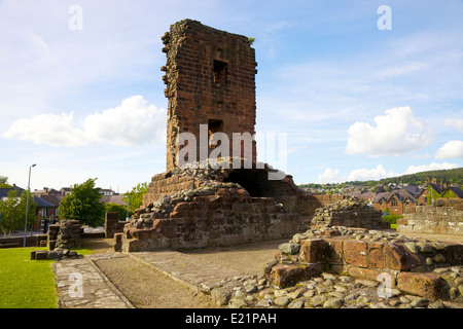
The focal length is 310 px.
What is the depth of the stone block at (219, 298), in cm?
348.8
